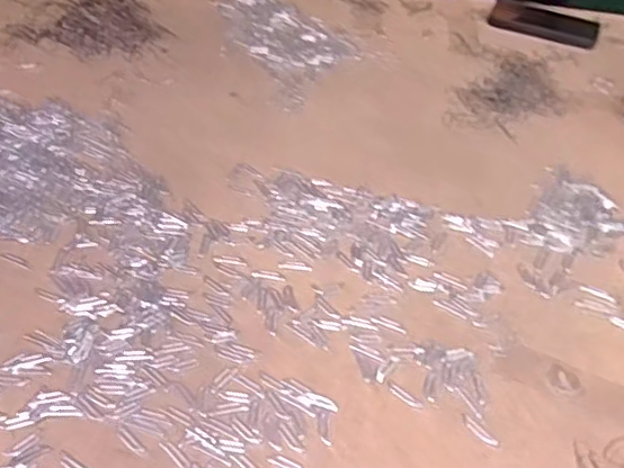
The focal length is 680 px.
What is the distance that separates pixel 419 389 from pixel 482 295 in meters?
0.15

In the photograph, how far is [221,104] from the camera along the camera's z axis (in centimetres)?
97.2

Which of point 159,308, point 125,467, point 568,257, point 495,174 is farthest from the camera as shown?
point 495,174

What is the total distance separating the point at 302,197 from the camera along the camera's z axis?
2.695 ft

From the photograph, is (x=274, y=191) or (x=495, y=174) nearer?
(x=274, y=191)

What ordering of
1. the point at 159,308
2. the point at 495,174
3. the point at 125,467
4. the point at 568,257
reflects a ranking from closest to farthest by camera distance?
the point at 125,467 < the point at 159,308 < the point at 568,257 < the point at 495,174

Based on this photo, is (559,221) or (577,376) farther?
(559,221)

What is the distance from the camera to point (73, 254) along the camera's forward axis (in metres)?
0.70

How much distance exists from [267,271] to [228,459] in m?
0.23

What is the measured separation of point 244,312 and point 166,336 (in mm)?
86

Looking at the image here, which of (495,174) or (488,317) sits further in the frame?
(495,174)

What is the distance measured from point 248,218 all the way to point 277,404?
0.831 ft

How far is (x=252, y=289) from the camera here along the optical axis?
70.0 cm

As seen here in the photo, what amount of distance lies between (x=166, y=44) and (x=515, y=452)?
0.78 m

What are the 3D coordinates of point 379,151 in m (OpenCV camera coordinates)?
(0.082, -0.106, 0.923)

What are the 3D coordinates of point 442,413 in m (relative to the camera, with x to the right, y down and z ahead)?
(0.114, 0.164, 0.624)

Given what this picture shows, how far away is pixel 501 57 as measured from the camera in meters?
1.14

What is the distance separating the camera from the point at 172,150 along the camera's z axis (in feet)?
2.83

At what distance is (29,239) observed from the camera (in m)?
0.70

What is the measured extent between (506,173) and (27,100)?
64.0 centimetres

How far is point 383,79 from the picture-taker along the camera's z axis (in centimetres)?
105.5

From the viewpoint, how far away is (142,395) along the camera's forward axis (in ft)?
1.91

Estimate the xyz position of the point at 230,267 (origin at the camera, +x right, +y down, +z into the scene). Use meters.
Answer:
(-0.090, 0.037, 0.719)
